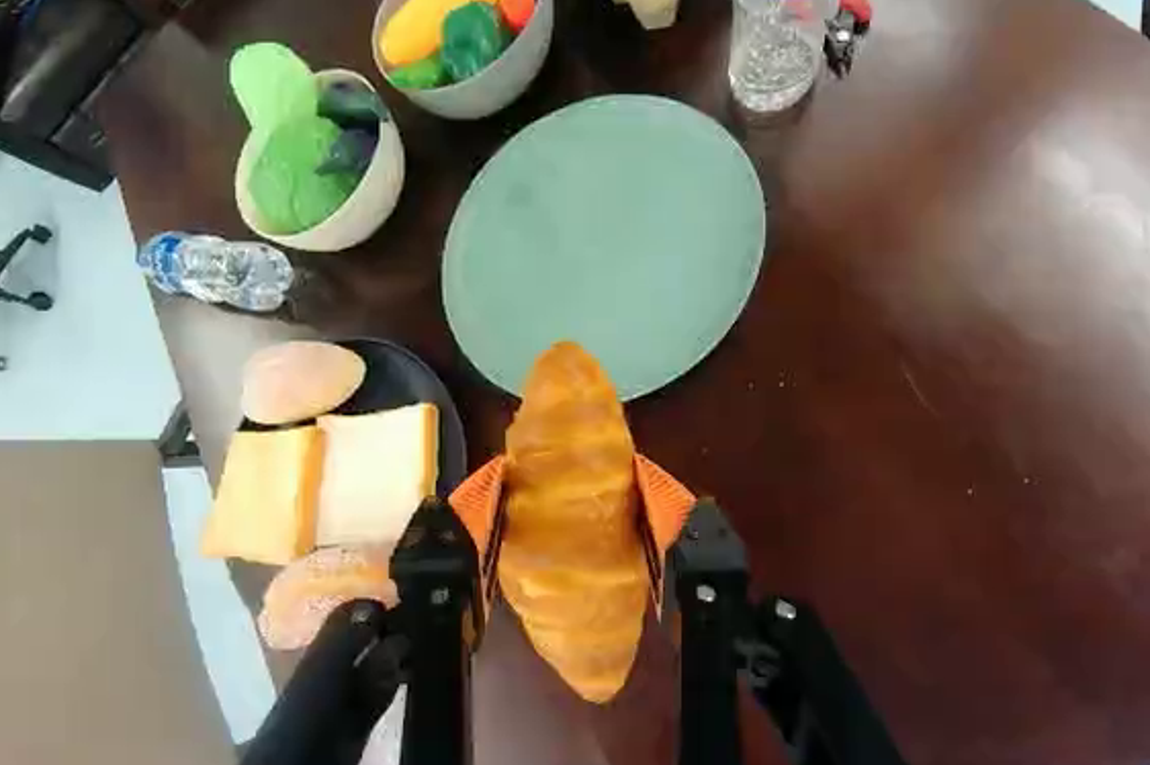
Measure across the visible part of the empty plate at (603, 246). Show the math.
Physical span ≈ 25.5 cm
Edges: (446, 238), (763, 255)
Span in the image = √((763 − 446)² + (255 − 238)²) = 317 px
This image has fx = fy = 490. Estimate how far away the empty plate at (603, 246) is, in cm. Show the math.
Depth = focal length × physical span / span in the image = 490 × 25.5 / 317 = 39.4 cm
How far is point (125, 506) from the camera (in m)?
0.631
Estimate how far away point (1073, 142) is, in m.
0.295
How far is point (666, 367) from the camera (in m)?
0.343
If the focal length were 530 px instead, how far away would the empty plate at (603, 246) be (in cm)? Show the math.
Depth = focal length × physical span / span in the image = 530 × 25.5 / 317 = 42.6 cm
